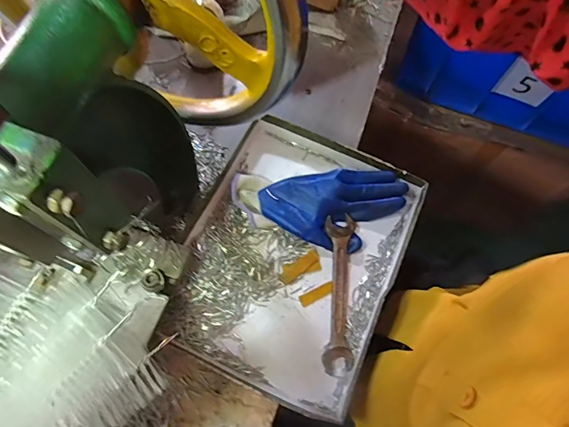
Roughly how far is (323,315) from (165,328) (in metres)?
0.18

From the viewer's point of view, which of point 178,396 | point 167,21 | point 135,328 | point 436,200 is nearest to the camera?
point 167,21

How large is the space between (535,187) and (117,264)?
876 millimetres

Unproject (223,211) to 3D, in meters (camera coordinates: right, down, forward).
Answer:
(-0.075, -0.003, 0.496)

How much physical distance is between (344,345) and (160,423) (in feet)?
0.69

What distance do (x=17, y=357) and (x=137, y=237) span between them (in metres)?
0.15

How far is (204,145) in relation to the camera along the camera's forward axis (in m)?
0.54

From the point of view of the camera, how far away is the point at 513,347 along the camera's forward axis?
0.770 feet

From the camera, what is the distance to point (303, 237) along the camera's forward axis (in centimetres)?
48.1

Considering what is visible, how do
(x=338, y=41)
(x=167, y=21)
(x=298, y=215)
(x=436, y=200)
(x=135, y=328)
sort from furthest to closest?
(x=436, y=200) → (x=338, y=41) → (x=298, y=215) → (x=135, y=328) → (x=167, y=21)

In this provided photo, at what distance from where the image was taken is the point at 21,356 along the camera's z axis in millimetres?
323

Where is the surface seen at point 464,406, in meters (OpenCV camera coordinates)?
(0.110, 0.118, 0.245)

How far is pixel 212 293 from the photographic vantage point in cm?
45.7

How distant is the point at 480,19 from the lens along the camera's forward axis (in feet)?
0.81

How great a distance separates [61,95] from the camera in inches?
10.46

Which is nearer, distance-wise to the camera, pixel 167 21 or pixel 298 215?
pixel 167 21

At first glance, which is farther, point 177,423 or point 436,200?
point 436,200

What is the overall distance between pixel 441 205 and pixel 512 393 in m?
1.01

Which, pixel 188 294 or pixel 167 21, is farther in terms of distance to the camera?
pixel 188 294

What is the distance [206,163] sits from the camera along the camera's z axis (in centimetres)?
52.6

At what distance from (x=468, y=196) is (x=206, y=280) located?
0.90 metres

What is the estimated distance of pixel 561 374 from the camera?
0.21 meters

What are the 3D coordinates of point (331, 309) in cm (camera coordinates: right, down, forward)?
(5.3, 10.9, 45.5)
